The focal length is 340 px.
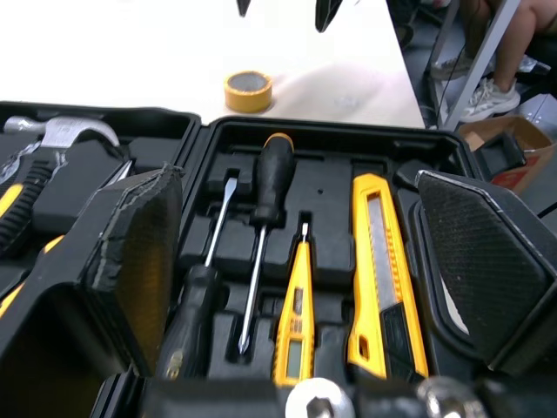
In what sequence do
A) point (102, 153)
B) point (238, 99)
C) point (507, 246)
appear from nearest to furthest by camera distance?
point (507, 246) < point (102, 153) < point (238, 99)

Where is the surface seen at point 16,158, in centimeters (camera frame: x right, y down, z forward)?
(-17.3, -3.2, 22.1)

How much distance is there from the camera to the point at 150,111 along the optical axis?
0.250 m

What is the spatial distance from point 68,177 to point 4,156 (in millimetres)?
64

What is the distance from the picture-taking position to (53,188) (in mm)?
205

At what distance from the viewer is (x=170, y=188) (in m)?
0.085

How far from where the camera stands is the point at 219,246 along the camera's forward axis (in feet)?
0.613

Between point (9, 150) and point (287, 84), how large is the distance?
0.244 meters

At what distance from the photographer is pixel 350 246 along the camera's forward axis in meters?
0.189

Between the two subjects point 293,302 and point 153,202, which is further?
point 293,302

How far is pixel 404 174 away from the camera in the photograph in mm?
227

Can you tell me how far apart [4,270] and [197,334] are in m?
0.108

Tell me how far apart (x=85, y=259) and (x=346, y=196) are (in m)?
0.176

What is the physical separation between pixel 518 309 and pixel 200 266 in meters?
0.140

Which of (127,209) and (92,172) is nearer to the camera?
(127,209)

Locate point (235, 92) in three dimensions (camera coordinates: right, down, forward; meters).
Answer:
(-0.039, -0.102, 0.303)

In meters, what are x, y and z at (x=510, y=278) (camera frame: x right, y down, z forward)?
(0.043, 0.013, 0.063)

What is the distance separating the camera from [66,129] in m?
0.243

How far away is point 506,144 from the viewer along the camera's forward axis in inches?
8.37

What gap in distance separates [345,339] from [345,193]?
3.62 inches

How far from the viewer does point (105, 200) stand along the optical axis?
0.067 metres

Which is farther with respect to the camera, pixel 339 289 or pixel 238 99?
pixel 238 99

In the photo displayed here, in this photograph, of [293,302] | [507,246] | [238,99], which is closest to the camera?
[507,246]
